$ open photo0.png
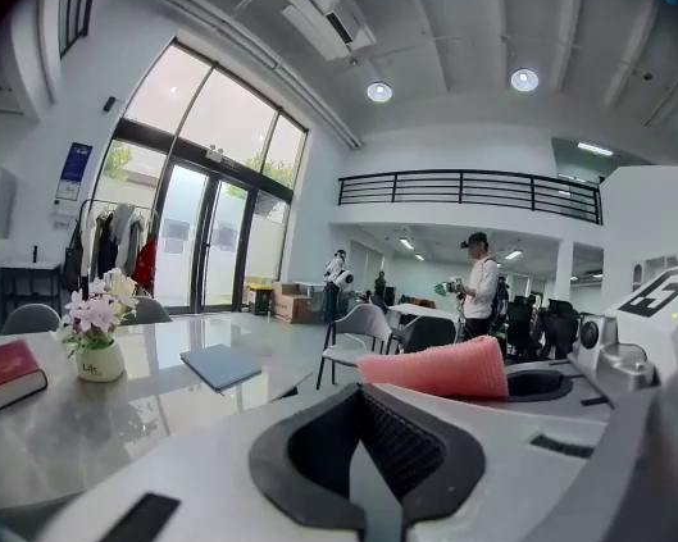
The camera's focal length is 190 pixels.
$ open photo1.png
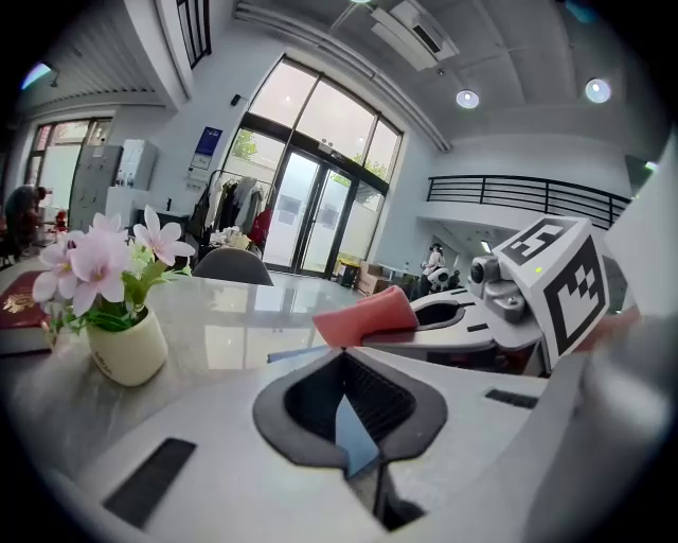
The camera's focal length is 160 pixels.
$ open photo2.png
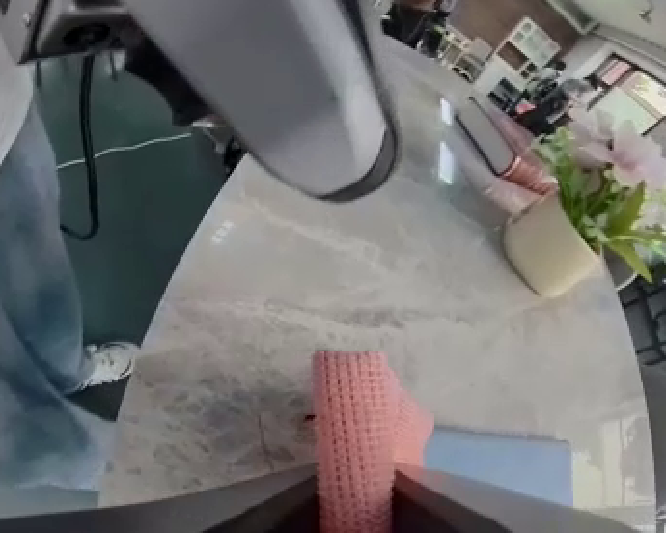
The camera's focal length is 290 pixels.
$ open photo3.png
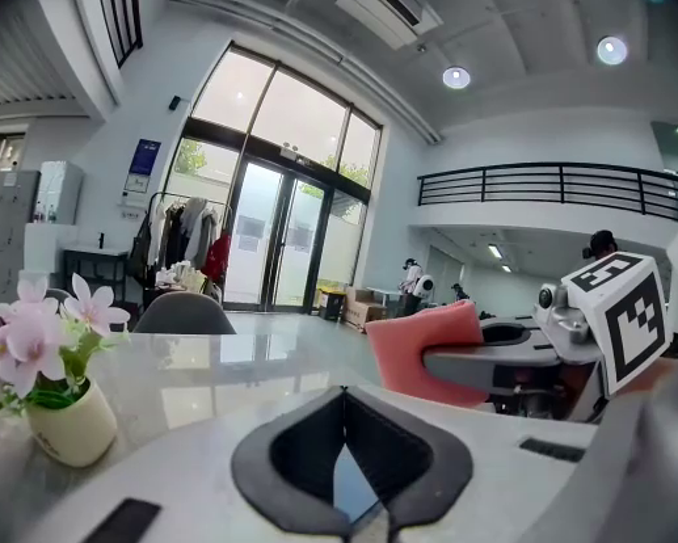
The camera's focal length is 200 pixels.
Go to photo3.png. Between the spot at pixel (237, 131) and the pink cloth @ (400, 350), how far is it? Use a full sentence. The spot at pixel (237, 131) lies at a distance from the pink cloth @ (400, 350) of about 3.65 metres.
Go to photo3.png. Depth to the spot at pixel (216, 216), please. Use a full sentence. Measured from the camera, the spot at pixel (216, 216) is 2.28 metres away.
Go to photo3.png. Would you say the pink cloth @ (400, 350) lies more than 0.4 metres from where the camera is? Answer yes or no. No
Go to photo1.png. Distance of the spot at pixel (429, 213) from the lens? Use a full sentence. The distance from the camera to the spot at pixel (429, 213) is 3.87 metres.
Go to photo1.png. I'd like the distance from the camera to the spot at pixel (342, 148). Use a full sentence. In camera coordinates, the spot at pixel (342, 148) has a depth of 3.02 metres.
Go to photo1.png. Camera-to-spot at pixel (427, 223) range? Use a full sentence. The camera is separated from the spot at pixel (427, 223) by 4.30 metres.
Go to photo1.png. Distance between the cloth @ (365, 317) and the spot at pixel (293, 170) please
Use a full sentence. The cloth @ (365, 317) and the spot at pixel (293, 170) sit about 3.40 metres from each other.
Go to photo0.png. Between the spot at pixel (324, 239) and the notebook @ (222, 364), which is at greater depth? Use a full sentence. Looking at the spot at pixel (324, 239) and the notebook @ (222, 364), the one further back is the spot at pixel (324, 239).
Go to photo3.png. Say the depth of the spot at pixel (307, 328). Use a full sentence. The spot at pixel (307, 328) sits 2.89 metres from the camera.
